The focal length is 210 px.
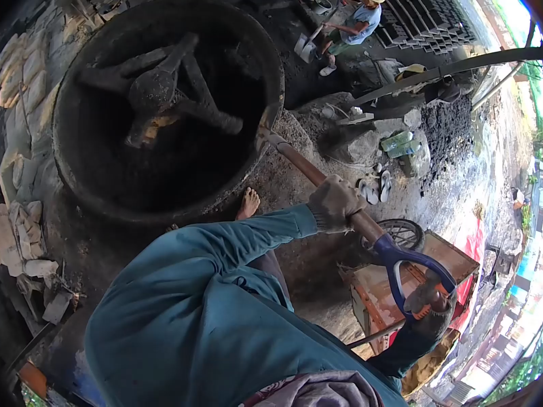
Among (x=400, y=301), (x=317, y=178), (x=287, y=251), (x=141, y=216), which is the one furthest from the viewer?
(x=287, y=251)

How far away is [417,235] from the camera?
1.17 metres

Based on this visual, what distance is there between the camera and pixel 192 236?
0.32 metres

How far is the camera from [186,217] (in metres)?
1.08

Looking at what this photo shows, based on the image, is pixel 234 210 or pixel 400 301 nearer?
pixel 400 301

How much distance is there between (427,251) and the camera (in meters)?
1.16

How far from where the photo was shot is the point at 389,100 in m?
1.56

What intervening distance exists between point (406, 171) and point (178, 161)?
188.7 cm

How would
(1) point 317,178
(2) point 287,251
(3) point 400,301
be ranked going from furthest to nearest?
(2) point 287,251 → (1) point 317,178 → (3) point 400,301

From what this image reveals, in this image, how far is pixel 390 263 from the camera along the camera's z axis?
1.049ft

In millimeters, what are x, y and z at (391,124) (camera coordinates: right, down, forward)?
(908, -598, 1309)

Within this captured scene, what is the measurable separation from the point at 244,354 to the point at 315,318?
1.72 m

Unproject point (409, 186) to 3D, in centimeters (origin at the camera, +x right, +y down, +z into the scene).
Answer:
(133.1, -17.1, 170.3)

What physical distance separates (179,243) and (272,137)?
471 mm

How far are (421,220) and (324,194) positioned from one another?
2.22m

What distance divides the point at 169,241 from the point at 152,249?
0.122 feet

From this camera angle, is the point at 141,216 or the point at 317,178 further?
the point at 141,216

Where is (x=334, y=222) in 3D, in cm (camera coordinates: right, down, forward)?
(12.3, 3.6, 39.1)

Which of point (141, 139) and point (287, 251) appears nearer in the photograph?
point (141, 139)

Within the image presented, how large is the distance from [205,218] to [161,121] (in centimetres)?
74.9

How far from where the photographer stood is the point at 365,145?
1.30m

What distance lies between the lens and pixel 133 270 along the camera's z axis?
0.19m

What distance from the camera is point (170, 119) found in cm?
123.7
